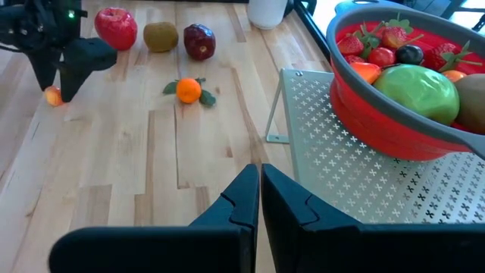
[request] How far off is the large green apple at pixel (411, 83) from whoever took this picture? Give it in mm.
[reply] around 210 mm
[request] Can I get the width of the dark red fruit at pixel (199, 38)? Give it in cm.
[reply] around 6.2 cm
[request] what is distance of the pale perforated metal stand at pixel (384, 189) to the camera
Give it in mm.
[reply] around 225 mm
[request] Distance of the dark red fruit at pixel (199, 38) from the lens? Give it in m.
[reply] around 0.485 m
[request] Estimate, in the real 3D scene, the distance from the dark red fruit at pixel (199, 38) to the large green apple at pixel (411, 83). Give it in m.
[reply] around 0.386 m
